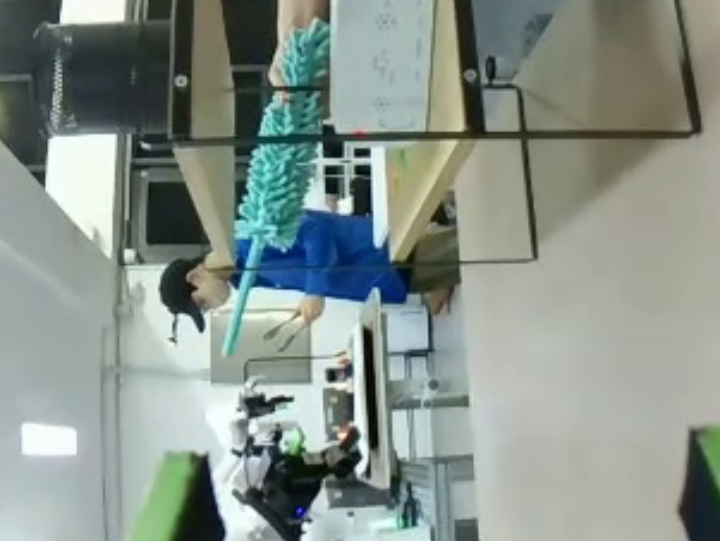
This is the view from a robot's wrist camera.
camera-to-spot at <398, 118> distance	0.6 m
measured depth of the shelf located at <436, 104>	0.6 m
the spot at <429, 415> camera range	3.1 m
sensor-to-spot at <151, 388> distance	5.5 m
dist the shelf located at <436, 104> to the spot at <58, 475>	4.5 m
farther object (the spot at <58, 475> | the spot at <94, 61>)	The spot at <58, 475>
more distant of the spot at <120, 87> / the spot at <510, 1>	The spot at <510, 1>
